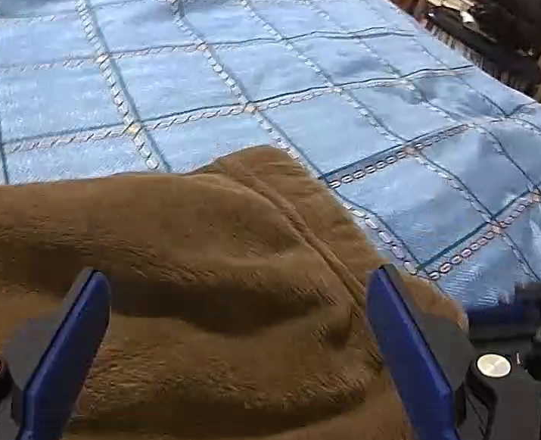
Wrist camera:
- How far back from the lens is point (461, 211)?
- 0.42 meters
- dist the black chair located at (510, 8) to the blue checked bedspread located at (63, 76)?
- 1.68 meters
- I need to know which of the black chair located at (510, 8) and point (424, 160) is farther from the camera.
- the black chair located at (510, 8)
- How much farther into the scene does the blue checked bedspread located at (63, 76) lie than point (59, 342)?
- 0.34 meters
